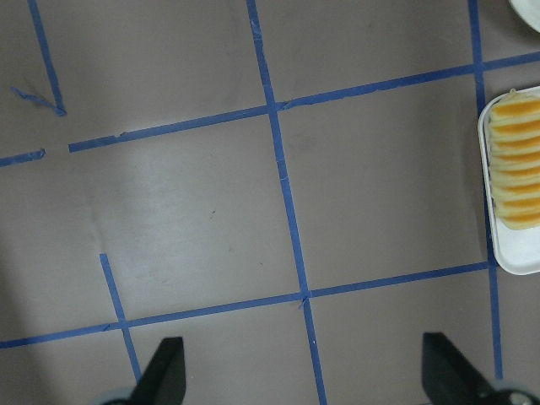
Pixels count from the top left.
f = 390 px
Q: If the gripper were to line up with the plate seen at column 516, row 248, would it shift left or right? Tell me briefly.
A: The answer is right.
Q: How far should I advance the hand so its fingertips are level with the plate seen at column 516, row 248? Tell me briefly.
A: Roughly 32.2 cm ahead of the tips.
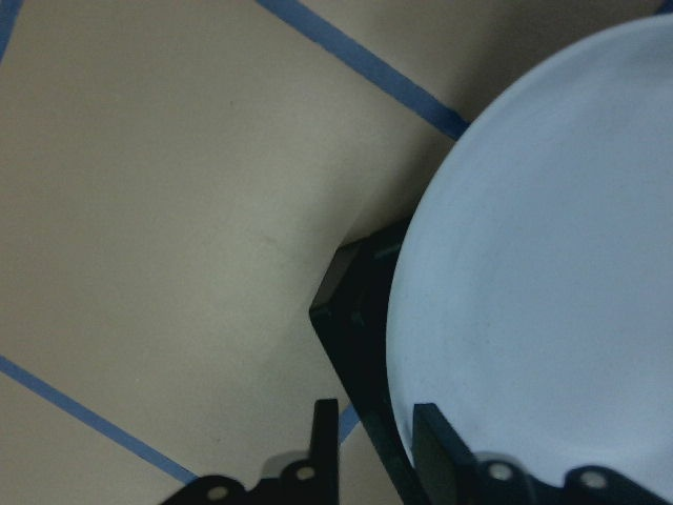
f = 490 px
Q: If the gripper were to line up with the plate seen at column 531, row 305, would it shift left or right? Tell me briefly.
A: The answer is right.
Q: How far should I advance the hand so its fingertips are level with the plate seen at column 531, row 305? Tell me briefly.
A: Roughly 3.4 cm ahead of the tips.
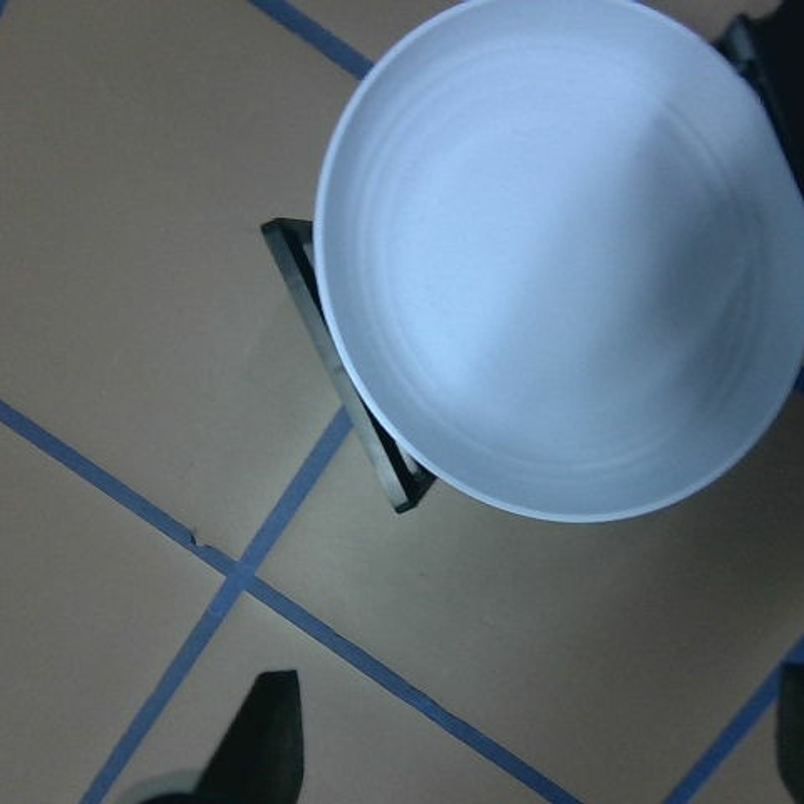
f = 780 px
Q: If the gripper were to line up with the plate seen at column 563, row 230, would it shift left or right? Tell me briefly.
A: The answer is right.
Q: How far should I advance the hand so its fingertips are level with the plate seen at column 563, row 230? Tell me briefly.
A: Roughly 17.3 cm ahead of the tips.
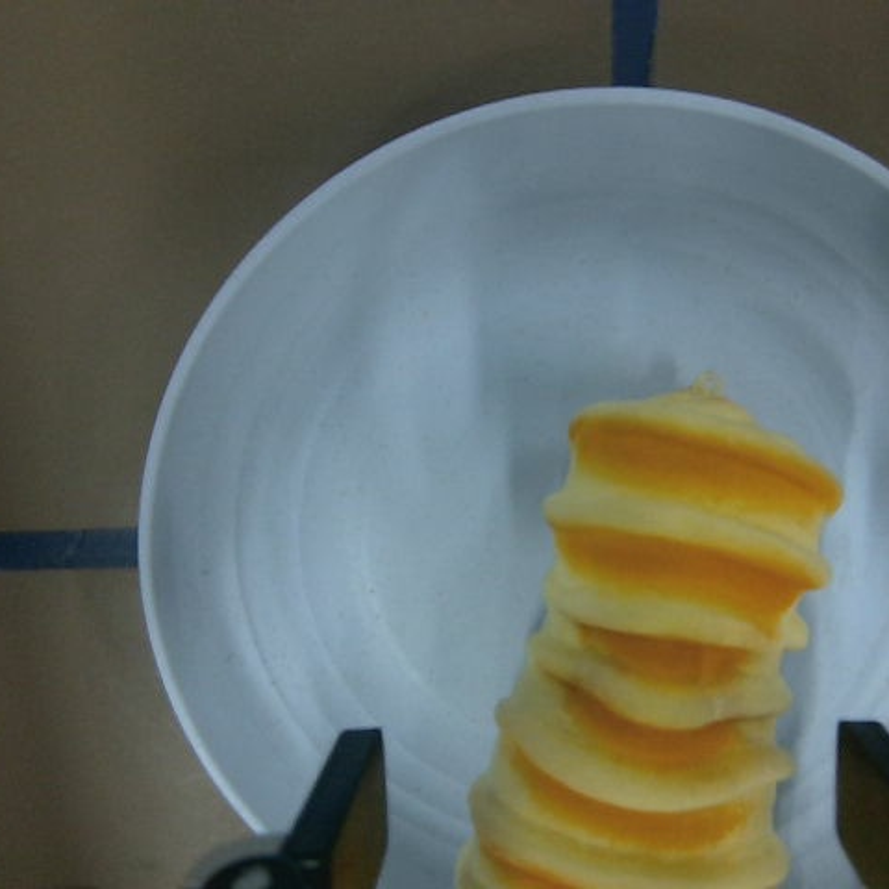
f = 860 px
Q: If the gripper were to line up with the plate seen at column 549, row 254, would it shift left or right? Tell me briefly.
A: The answer is left.
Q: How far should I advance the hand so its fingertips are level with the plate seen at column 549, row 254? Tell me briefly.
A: Roughly 4.6 cm ahead of the tips.
